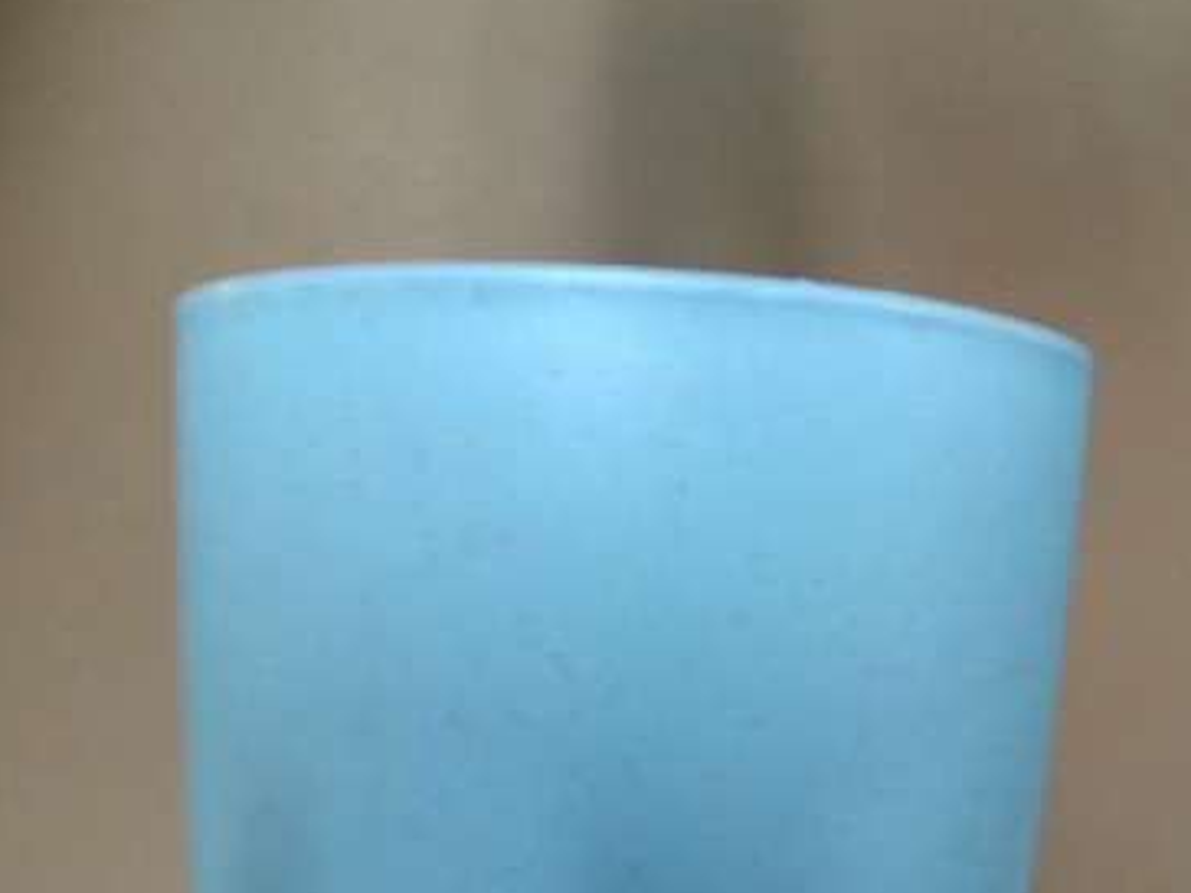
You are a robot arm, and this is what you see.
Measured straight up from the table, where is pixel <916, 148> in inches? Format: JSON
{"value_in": 0.0}

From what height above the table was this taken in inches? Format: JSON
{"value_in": 18.6}

